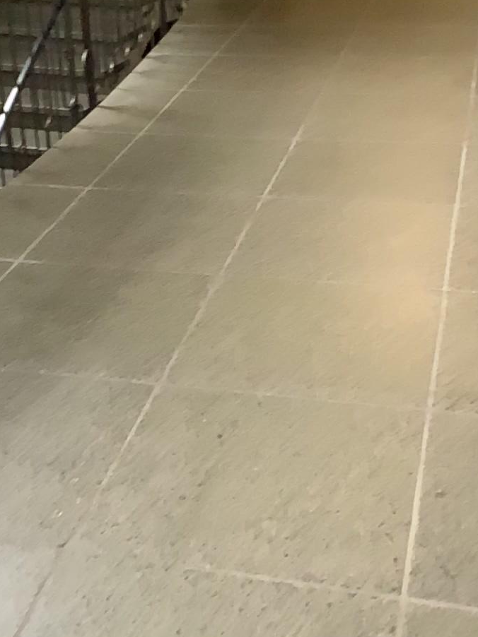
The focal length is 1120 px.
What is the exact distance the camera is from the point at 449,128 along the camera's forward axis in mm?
4723

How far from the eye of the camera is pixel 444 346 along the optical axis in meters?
3.07

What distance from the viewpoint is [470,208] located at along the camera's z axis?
3932mm

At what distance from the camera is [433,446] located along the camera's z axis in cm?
265

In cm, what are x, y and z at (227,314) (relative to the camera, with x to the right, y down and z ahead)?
(-4, -1, 327)

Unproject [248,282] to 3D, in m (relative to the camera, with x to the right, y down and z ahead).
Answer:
(0.03, -0.11, 3.45)

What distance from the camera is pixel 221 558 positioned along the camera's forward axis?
7.64 feet

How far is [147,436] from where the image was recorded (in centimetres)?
274

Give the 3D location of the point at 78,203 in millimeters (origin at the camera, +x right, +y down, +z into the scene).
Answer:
(-590, -423, 4093)

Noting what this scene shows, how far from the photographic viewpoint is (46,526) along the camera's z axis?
244 cm

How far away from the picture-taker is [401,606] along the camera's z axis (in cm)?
218

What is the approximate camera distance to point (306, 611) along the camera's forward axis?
7.15 feet
